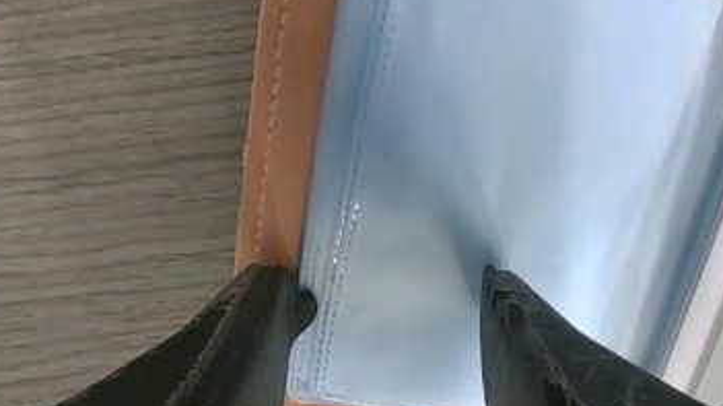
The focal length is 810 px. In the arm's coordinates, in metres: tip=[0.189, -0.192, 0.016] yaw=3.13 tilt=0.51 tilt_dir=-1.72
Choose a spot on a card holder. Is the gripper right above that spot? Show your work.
Card holder: at (456, 165)
Going straight down, the gripper lands at: (383, 288)
Gap right in the image ≈ 0.013 m
Gap up in the image ≈ 0.024 m
Image right, in the arm's axes = (cos(yaw), sin(yaw)) = (cos(3.13), sin(3.13)) = (-1.000, 0.012)
Image up, in the arm's axes = (-sin(yaw), cos(yaw)) = (-0.012, -1.000)
Move = gap right × image right + gap up × image up = 0.013 × (-1.000, 0.012) + 0.024 × (-0.012, -1.000) = (-0.013, -0.024) m
New position = tip + move = (0.189, -0.192) + (-0.013, -0.024) = (0.176, -0.216) m
Length of the move = √((-0.013)² + (-0.024)²) = 0.027 m
Lined up (within 0.02 m)? 0.027 ≥ 0.02, so no
